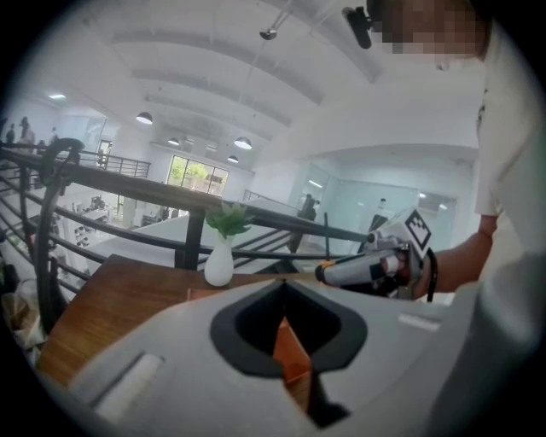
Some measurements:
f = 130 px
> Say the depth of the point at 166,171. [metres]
~4.801 metres.
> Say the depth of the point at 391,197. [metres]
~2.705 metres.
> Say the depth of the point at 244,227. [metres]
~0.400 metres.
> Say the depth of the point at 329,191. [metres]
~4.245 metres.
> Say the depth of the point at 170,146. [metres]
~4.508 metres.
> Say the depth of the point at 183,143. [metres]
~4.717 metres.
